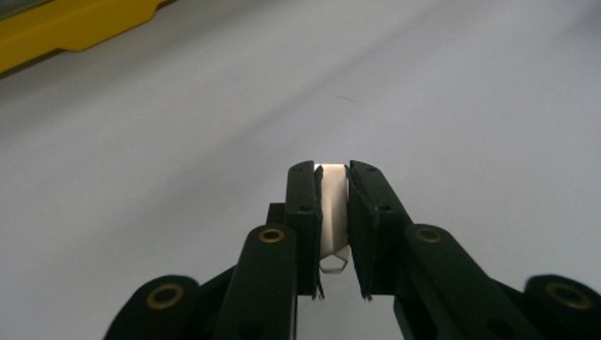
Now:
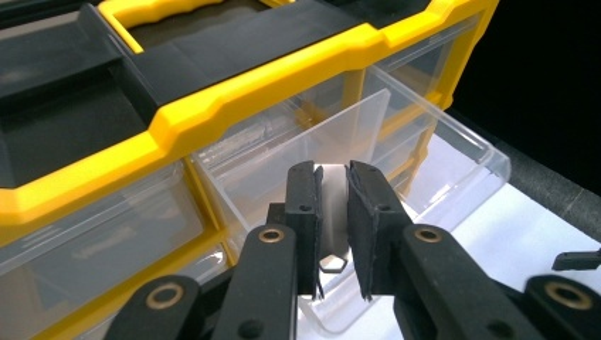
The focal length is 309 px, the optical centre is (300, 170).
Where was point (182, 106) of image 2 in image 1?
out of view
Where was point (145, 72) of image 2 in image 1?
out of view
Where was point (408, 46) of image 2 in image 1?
out of view
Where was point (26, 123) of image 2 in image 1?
out of view
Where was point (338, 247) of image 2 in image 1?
moved
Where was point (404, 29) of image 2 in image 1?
out of view
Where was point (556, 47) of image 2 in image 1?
out of view
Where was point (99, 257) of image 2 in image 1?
out of view
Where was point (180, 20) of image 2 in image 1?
out of view
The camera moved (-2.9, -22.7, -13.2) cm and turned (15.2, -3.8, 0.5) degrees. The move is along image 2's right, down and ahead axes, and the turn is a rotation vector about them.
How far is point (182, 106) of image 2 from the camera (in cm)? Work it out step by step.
In image 1: out of view, so can't triangulate
Depth by eye ≈ 13.1 cm
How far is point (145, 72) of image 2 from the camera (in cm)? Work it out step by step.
In image 1: out of view, so can't triangulate
Depth by eye ≈ 14.7 cm
